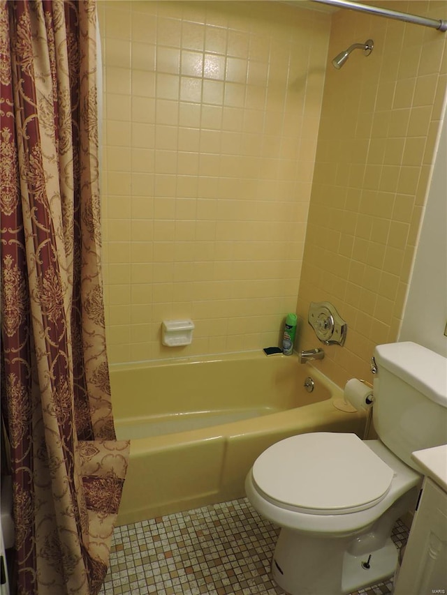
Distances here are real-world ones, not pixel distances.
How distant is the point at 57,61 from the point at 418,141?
127 cm

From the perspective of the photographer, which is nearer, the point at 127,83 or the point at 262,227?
the point at 127,83

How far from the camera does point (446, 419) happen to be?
1324mm

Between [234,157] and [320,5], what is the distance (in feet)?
2.56

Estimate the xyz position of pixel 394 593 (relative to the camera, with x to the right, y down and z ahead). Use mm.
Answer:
(511, 882, 1275)

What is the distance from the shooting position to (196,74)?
6.35ft

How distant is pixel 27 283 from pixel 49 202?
21 cm

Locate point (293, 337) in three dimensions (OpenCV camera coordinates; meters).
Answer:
(0.40, 0.23, 2.43)

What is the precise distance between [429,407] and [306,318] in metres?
1.06

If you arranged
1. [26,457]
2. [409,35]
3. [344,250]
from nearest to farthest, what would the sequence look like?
[26,457]
[409,35]
[344,250]

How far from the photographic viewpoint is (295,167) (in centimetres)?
223

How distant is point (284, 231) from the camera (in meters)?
2.31

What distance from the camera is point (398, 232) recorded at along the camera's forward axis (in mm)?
1714

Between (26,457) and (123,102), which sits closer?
(26,457)

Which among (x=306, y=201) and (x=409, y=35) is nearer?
(x=409, y=35)

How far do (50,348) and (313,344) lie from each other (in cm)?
153

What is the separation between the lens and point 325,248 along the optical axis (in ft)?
7.17

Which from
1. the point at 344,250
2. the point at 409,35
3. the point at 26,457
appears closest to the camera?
the point at 26,457

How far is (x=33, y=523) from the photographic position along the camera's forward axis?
1240mm

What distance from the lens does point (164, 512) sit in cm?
177

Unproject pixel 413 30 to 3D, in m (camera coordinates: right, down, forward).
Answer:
(0.71, -1.00, 1.60)

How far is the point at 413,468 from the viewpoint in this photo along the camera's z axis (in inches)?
57.6

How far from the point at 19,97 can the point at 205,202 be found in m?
1.22
